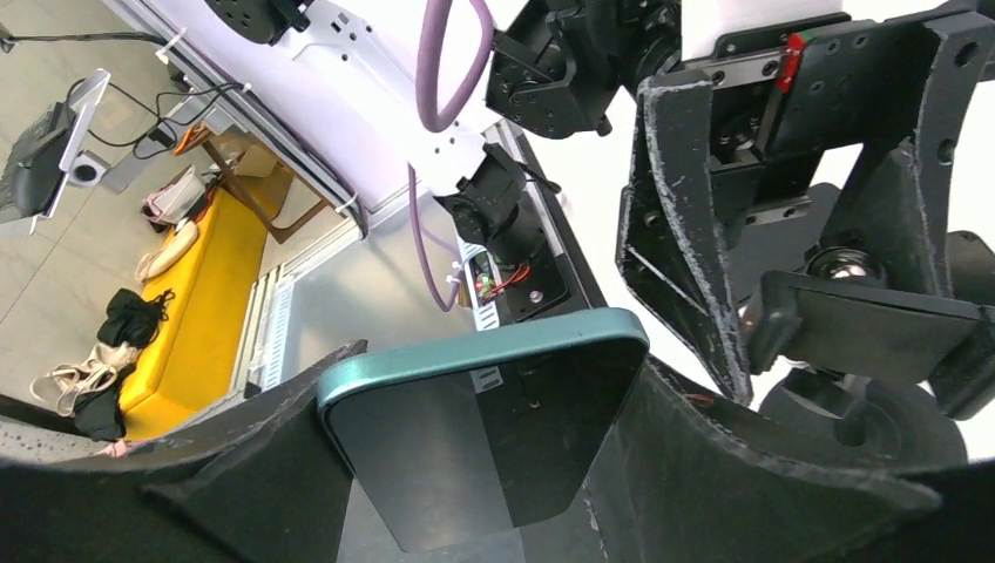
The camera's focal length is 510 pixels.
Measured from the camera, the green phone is 13 centimetres away.
